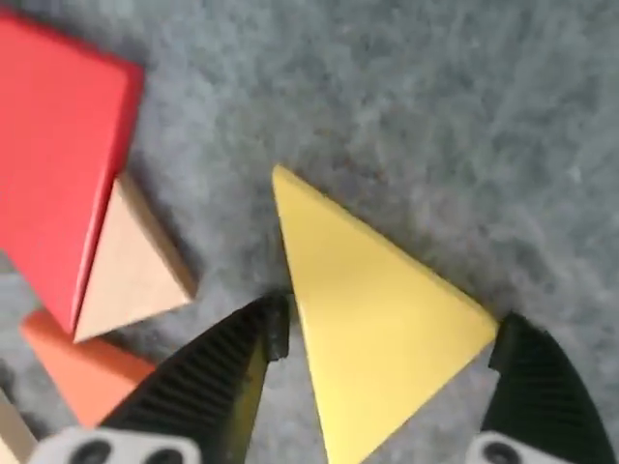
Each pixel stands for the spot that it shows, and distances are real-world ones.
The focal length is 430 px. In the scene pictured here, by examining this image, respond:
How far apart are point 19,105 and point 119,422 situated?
66 mm

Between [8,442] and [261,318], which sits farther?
[8,442]

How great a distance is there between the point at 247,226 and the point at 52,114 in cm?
4.7

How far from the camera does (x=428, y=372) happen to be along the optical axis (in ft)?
0.384

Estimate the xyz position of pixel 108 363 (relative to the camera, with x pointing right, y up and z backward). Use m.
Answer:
(-0.057, -0.036, -0.119)

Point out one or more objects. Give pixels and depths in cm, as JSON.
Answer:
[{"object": "yellow triangle", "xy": [373, 309], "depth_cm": 11.0}]

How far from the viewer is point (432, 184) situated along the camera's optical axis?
102 mm

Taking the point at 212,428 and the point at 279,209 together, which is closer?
the point at 212,428

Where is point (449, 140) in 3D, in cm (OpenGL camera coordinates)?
(2.9, 2.1, -9.8)

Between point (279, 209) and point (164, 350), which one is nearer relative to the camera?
point (279, 209)

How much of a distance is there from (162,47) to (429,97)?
2.27 inches

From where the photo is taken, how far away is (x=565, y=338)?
119 millimetres

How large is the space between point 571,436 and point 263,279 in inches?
2.90

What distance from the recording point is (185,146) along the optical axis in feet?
0.330

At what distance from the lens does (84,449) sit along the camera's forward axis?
2.83 inches

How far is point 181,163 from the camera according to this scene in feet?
0.336

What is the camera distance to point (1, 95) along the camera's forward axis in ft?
0.292

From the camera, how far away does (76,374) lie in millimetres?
118
